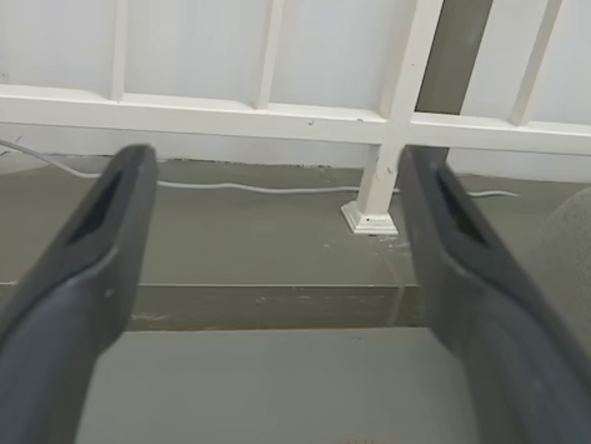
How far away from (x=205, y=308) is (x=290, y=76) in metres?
0.46

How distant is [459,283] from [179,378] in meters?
0.72

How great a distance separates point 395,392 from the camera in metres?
0.80

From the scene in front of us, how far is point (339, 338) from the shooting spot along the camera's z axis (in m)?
0.86

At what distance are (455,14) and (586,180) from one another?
496 millimetres

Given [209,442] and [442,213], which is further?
[209,442]

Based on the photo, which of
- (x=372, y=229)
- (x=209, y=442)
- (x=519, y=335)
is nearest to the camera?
(x=519, y=335)

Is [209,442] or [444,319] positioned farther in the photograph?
[209,442]

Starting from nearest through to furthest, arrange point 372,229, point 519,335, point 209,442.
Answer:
point 519,335 < point 209,442 < point 372,229

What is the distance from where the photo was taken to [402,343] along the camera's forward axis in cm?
87.9

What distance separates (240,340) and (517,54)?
732 mm

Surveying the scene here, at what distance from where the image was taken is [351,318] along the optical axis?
0.87m

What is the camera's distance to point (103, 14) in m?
0.94

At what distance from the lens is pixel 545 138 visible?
0.95 m

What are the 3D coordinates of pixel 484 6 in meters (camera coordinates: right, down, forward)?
(0.319, -0.363, 1.014)

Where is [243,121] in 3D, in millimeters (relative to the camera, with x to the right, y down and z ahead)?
(-71, -136, 817)

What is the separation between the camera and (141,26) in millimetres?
962

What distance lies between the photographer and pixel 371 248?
932 mm

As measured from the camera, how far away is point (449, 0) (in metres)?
1.01

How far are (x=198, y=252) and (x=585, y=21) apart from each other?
0.79 metres

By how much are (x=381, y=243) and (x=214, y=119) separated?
1.057 feet

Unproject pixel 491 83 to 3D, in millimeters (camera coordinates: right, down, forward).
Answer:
(366, -260, 1144)

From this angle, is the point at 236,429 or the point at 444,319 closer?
the point at 444,319
